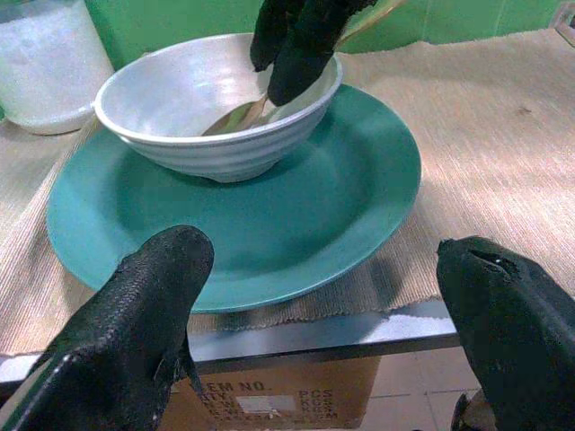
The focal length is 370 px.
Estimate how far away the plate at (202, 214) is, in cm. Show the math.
True span: about 19.7 cm
Opposite edges: (51, 242), (420, 175)
Span in the image = sqrt((420 - 51)^2 + (242 - 175)^2) = 375 px
Distance = focal length * true span / span in the image = 370 * 19.7 / 375 = 19.4 cm
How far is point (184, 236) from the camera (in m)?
0.089
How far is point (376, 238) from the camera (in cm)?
18.0
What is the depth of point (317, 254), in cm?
19.3
